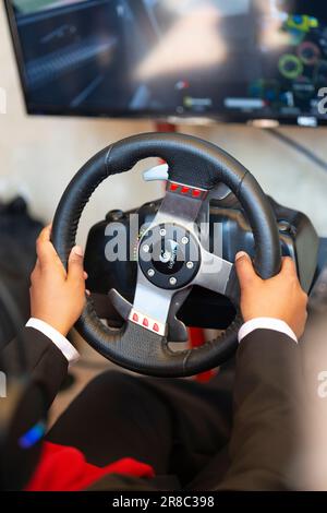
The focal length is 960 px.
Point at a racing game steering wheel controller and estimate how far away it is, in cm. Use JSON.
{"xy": [177, 253], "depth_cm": 112.1}
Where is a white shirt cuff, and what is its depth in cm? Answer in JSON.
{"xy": [266, 326], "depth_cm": 103.7}
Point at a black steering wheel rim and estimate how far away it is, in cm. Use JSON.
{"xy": [189, 173], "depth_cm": 109.2}
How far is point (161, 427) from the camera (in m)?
1.239
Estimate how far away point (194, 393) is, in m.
1.320
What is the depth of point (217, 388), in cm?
133.8
